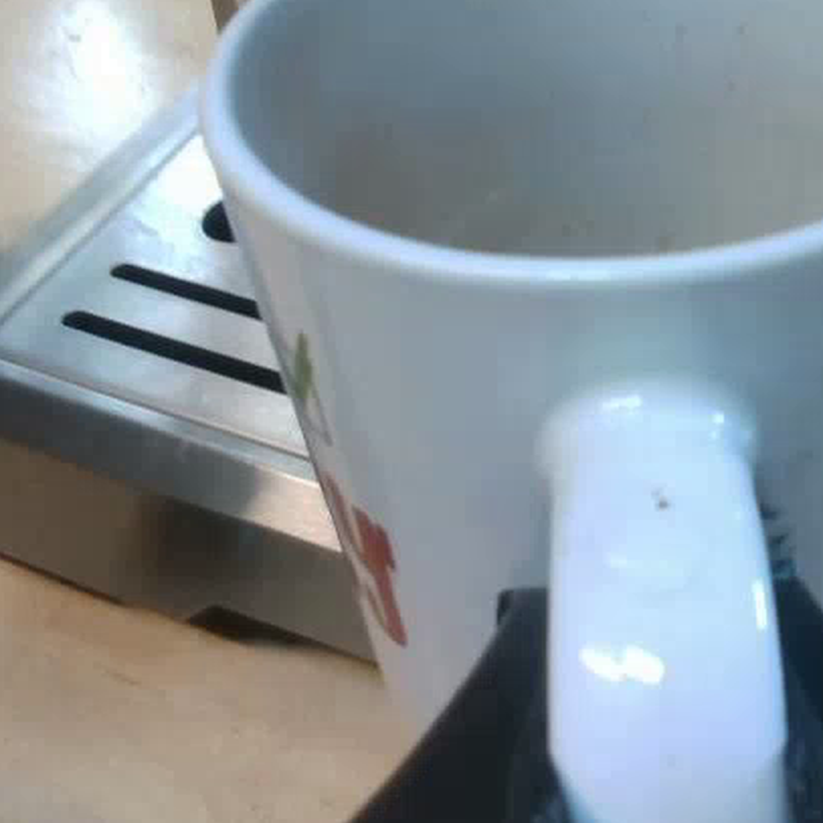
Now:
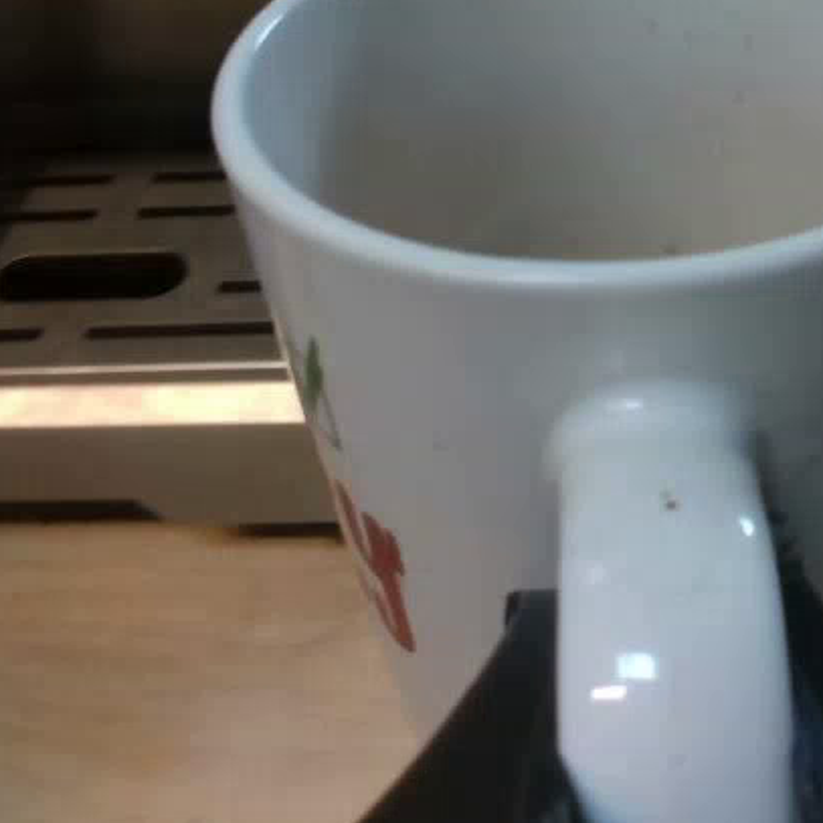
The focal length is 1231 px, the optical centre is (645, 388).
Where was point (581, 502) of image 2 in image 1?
moved
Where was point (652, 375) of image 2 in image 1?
moved
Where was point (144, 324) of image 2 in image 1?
out of view
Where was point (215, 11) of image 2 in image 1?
out of view
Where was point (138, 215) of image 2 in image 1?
out of view
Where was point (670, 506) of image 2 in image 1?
moved
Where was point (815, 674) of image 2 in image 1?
on the gripper
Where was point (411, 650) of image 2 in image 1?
moved
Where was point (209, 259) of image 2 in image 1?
out of view
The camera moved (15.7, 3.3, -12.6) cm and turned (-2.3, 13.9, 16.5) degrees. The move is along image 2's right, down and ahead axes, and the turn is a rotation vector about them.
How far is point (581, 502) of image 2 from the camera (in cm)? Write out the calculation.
Match in image 1: it moved, so can't triangulate
Depth: about 9.5 cm
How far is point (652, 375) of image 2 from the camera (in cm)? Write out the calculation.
Match in image 1: it moved, so can't triangulate
Depth: about 10.3 cm
